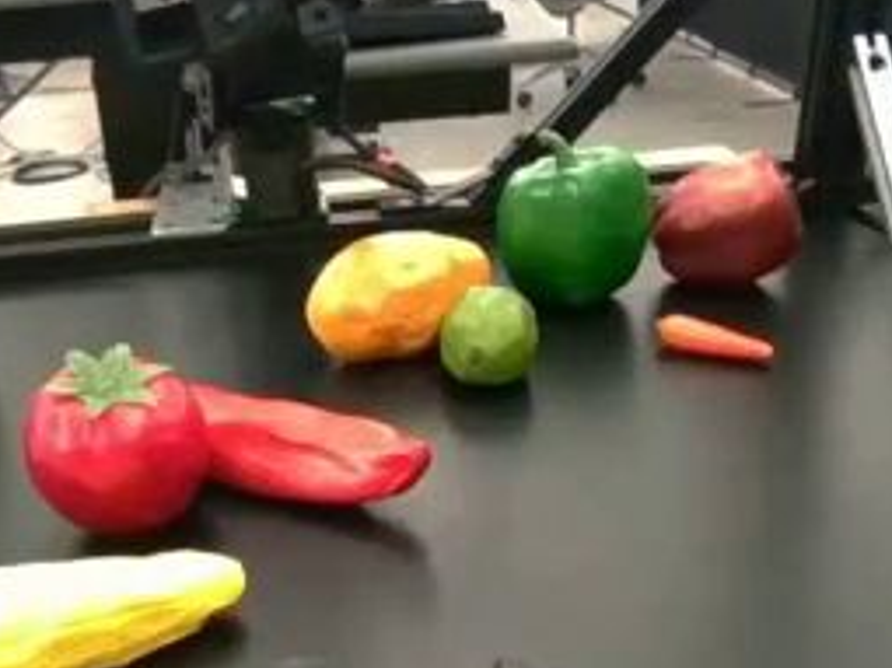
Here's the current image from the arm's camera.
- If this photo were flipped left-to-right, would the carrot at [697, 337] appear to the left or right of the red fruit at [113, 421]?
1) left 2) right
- 1) left
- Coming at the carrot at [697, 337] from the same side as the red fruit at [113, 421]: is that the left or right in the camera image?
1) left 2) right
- 1) left
